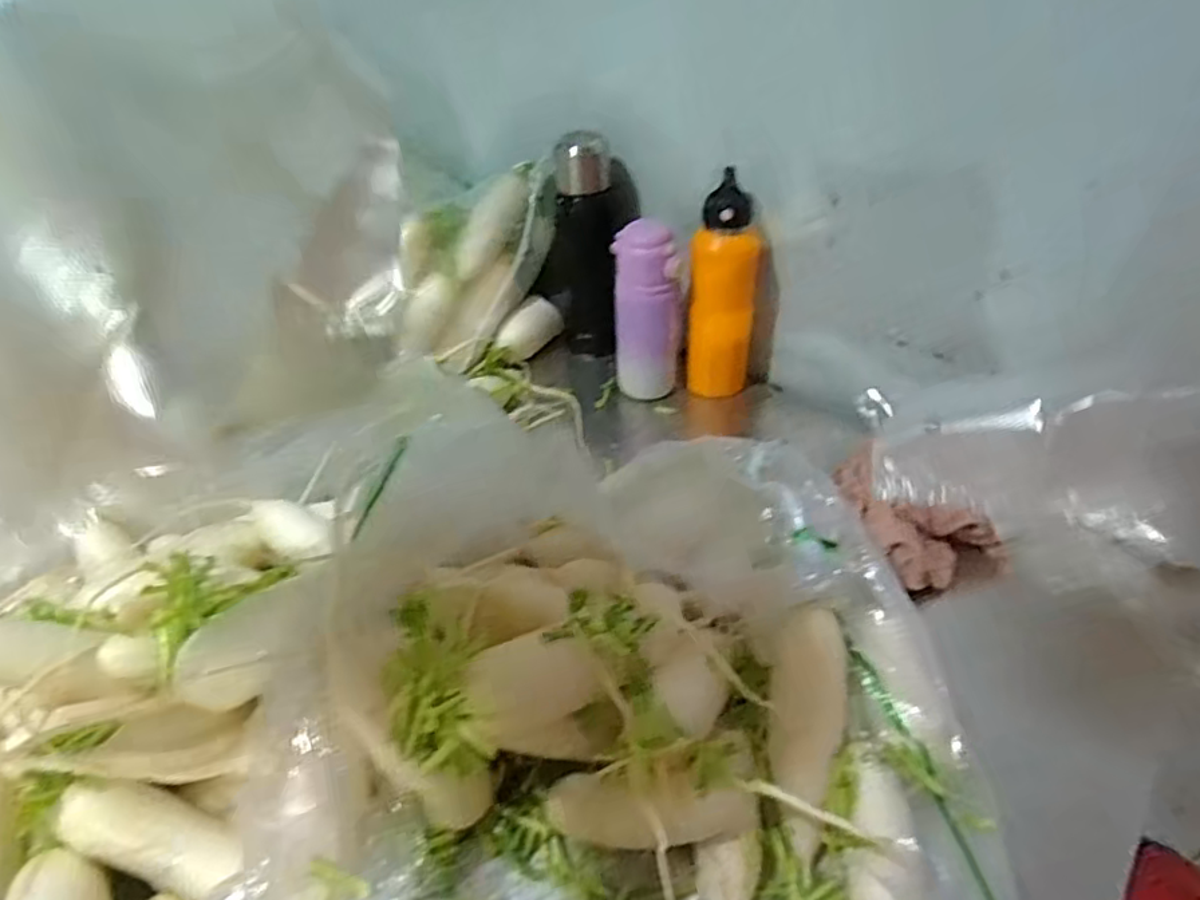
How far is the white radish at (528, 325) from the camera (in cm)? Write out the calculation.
Opposite edges: (554, 305), (505, 355)
Physical size: about 9.2 cm
Apparent size = sqrt((554 - 505)^2 + (355 - 305)^2) = 70 px
Focal length: about 750 px
Distance from the camera = focal length * physical size / apparent size = 750 * 9.2 / 70 = 98.6 cm
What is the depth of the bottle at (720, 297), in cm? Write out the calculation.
Opposite edges: (728, 166), (720, 399)
Physical size: about 26.9 cm
Apparent size = sqrt((728 - 720)^2 + (399 - 166)^2) = 233 px
Distance from the camera = focal length * physical size / apparent size = 750 * 26.9 / 233 = 86.6 cm
